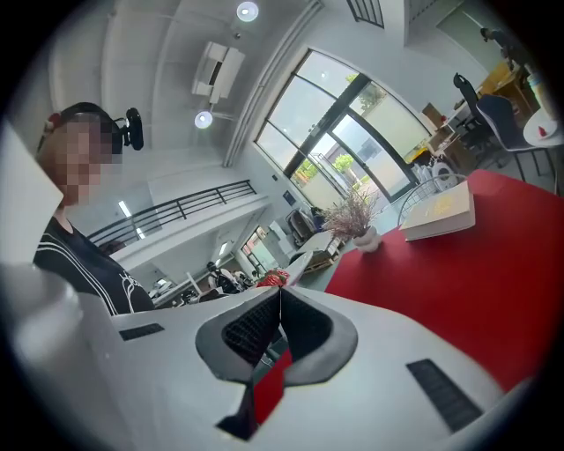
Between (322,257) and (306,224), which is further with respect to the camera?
(306,224)

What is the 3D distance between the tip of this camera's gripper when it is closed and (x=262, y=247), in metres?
6.38

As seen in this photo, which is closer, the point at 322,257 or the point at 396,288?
the point at 396,288

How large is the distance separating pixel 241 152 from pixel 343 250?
4.76 metres

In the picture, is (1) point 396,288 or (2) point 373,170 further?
(2) point 373,170

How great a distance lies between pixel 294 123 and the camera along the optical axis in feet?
11.06

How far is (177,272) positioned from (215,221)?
2.81m

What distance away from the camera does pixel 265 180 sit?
4407 millimetres

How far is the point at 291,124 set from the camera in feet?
11.32

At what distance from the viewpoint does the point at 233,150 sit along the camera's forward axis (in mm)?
4323

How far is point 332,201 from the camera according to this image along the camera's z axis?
3630mm

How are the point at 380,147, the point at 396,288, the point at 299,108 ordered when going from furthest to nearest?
the point at 299,108 → the point at 380,147 → the point at 396,288

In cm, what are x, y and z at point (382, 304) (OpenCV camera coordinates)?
(23.0, 19.0, 23.5)

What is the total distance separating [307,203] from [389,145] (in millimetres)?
2560

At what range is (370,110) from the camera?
6.996 ft

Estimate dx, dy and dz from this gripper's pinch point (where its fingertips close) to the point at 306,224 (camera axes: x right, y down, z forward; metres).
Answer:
(0.657, -0.003, 3.484)

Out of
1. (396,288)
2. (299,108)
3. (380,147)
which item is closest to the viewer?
(396,288)

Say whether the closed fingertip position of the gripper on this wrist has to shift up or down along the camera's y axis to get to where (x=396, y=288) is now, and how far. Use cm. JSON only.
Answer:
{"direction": "down", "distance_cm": 10.5}

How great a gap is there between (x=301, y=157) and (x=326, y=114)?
1.36 meters

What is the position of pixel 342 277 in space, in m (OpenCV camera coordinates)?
(0.238, 0.218, 0.480)

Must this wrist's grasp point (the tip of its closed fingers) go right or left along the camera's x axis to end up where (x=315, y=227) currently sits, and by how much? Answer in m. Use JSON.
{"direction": "right", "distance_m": 0.889}

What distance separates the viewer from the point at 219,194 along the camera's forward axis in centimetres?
396.7

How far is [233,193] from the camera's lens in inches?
170.73

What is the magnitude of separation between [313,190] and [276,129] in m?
2.33

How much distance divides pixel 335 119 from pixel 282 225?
11.543ft

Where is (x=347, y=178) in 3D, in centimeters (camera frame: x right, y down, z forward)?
(174.5, -118.0, 325.3)

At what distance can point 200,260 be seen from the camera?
4702 mm
